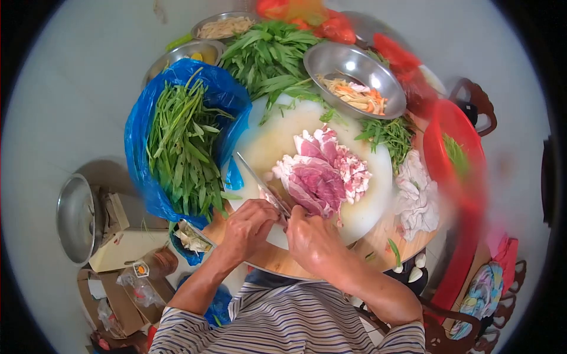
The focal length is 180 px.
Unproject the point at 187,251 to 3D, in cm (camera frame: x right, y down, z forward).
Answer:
(-47.4, 37.3, 81.9)

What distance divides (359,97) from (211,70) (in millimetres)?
381

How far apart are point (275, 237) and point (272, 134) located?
235 mm

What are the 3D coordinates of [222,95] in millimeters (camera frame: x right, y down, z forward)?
(-124, -195, 368)

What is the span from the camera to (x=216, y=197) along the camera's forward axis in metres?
0.389

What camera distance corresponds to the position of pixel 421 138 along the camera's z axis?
1.584ft

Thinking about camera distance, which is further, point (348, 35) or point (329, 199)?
point (348, 35)

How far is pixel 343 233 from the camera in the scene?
36.5cm

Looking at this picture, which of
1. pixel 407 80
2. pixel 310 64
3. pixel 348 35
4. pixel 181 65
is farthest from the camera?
pixel 348 35

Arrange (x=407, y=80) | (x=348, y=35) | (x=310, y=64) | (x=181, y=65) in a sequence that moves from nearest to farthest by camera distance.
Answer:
(x=181, y=65) → (x=310, y=64) → (x=407, y=80) → (x=348, y=35)

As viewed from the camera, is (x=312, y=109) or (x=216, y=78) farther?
(x=312, y=109)

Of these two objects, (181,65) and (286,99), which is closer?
(181,65)

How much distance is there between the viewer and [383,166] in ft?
1.354

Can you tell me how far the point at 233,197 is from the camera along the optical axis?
0.377 m

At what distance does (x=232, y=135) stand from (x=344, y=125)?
0.924 ft

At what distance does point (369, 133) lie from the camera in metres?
0.409

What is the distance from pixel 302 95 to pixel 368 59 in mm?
251

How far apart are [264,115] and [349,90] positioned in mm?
253

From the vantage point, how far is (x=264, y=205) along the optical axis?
327 millimetres

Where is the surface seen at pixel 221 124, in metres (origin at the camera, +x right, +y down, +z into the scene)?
(-0.138, -0.139, 0.418)

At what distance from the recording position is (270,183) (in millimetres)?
390

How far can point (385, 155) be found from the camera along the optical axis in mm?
418

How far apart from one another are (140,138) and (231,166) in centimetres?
22.9
